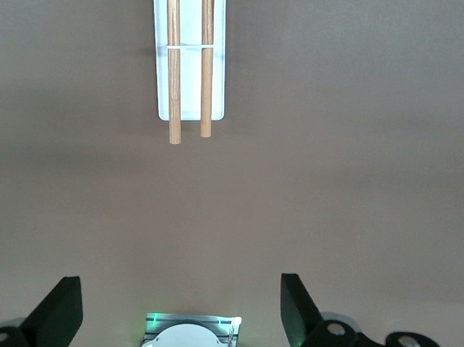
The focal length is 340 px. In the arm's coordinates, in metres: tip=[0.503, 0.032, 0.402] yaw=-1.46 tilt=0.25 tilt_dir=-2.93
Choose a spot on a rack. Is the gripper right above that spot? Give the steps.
Rack: at (188, 37)
Where the gripper would land: (190, 115)
Gap right in the picture ≈ 0.002 m
Gap up in the picture ≈ 0.110 m
Picture right, in the arm's axes = (cos(yaw), sin(yaw)) = (cos(-1.46), sin(-1.46)) = (0.111, -0.994)
Picture up, in the arm's axes = (-sin(yaw), cos(yaw)) = (0.994, 0.111)
Move = gap right * picture right + gap up * picture up = 0.002 * (0.111, -0.994) + 0.110 * (0.994, 0.111) = (0.110, 0.010) m
Target = tip + move = (0.503, 0.032) + (0.110, 0.010) = (0.613, 0.042) m
Length of the move = sqrt(0.110^2 + 0.010^2) = 0.110 m
Lined up (within 0.02 m)? 0.110 >= 0.02, so no
